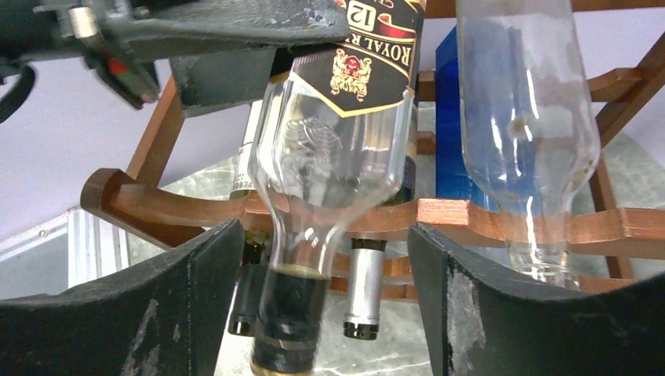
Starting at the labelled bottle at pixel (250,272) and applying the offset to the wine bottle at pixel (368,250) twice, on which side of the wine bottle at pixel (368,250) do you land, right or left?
right
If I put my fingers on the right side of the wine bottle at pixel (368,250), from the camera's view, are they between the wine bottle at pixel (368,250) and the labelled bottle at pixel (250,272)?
no
